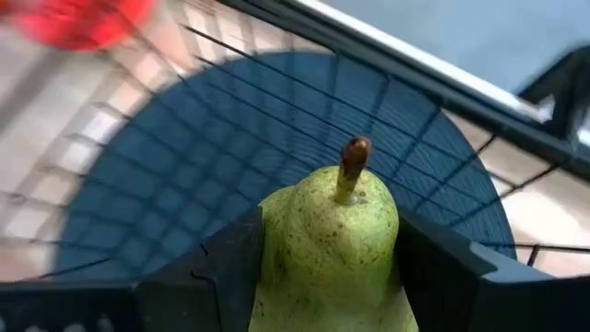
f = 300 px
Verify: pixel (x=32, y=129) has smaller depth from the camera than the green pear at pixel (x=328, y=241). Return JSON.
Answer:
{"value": false}
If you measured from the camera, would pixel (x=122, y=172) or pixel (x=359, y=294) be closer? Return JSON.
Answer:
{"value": "pixel (x=359, y=294)"}
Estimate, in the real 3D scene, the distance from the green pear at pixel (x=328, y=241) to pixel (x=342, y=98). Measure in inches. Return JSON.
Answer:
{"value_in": 8.6}
